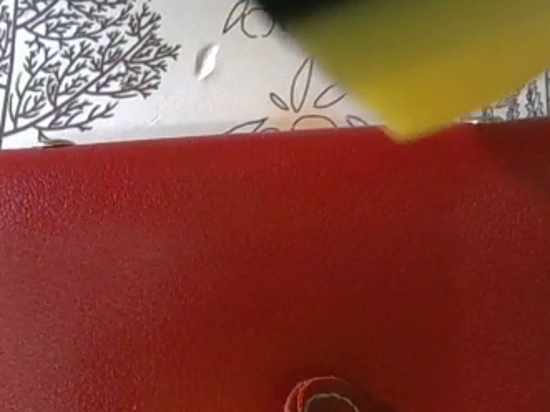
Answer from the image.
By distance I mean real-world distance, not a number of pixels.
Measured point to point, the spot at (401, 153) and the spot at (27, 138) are seven centimetres apart.
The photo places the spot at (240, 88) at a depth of twelve centimetres.
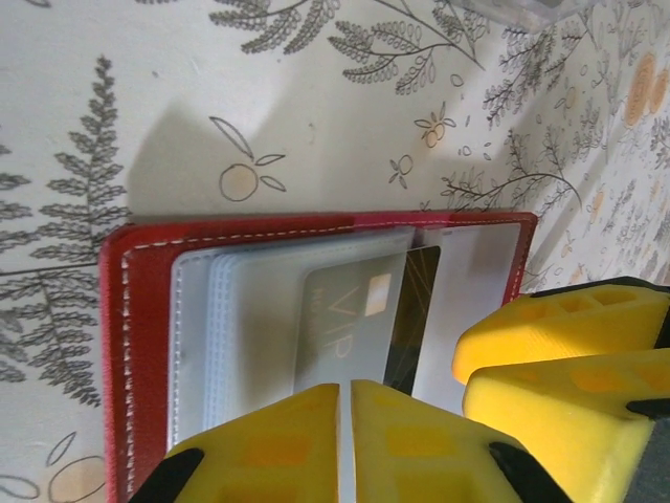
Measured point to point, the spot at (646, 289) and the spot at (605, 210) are fifteen centimetres apart.
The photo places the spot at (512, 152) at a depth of sixteen centimetres.
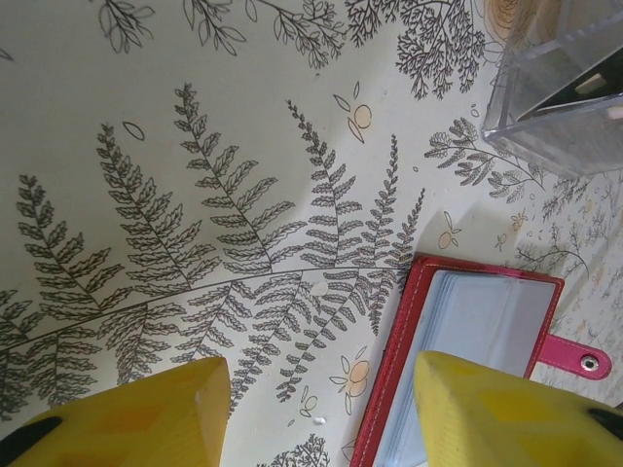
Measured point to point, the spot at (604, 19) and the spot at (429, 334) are thirteen centimetres apart.
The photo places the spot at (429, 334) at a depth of sixteen centimetres.
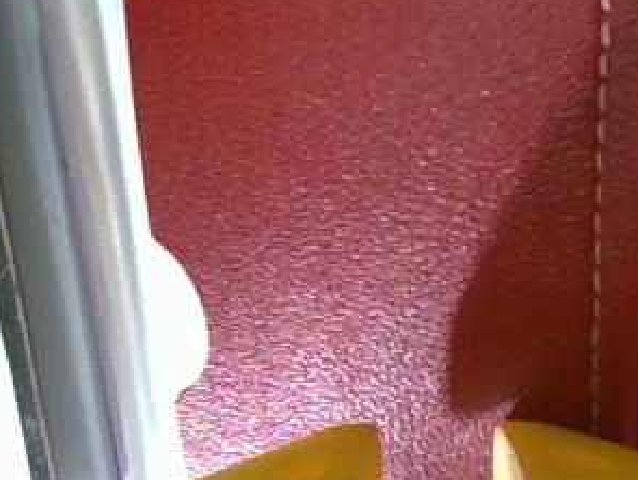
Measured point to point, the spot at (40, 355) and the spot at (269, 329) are four centimetres apart.
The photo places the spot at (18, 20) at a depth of eleven centimetres.
